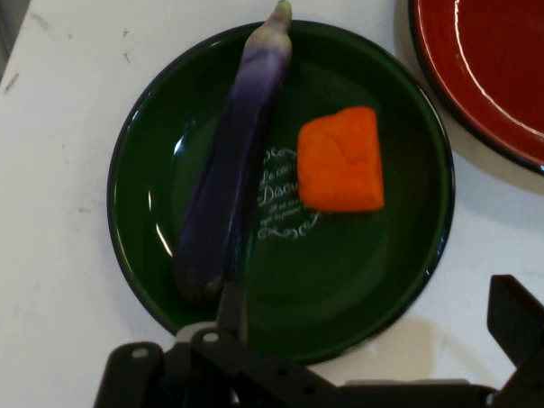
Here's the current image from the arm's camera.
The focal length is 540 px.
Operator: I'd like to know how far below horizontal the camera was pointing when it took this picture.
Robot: about 76°
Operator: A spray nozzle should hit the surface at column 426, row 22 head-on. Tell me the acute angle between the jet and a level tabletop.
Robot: about 49°
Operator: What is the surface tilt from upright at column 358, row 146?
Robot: about 86°
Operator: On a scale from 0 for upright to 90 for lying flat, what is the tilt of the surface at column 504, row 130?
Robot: about 44°
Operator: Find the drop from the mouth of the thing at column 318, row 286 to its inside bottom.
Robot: about 3.1 cm
